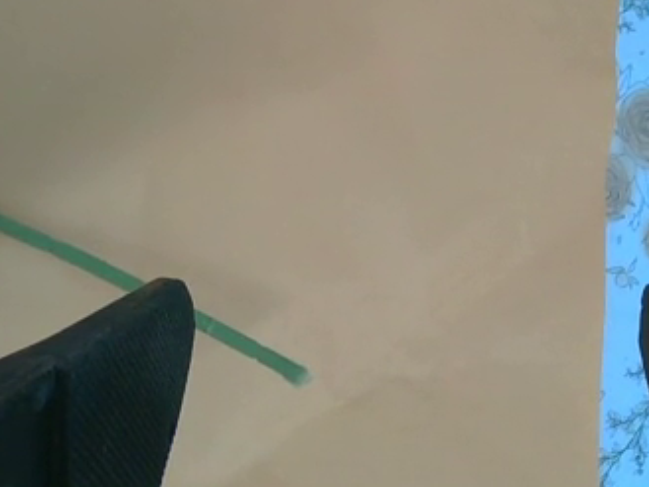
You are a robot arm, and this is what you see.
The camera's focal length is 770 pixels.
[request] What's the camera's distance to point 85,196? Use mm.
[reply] 271 mm
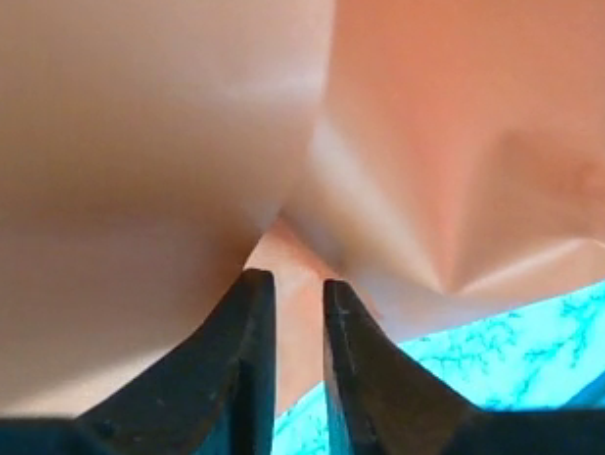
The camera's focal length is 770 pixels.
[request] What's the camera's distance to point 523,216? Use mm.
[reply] 150 mm
